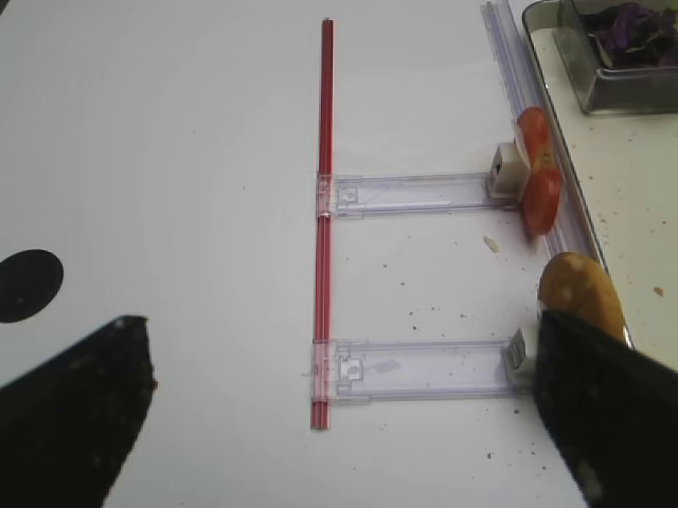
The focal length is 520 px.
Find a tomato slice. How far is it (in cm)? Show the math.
Position in the image: (540, 198)
Edge pixels: (534, 234), (547, 167)
Apparent size = √((547 - 534)² + (234 - 167)²) = 68 px
Actual size ≈ 4.6 cm
Depth = focal length × actual size / apparent size = 520 × 4.6 / 68 = 35.2 cm
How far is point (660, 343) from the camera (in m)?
0.33
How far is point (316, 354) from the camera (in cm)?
33.9
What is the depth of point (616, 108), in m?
0.43
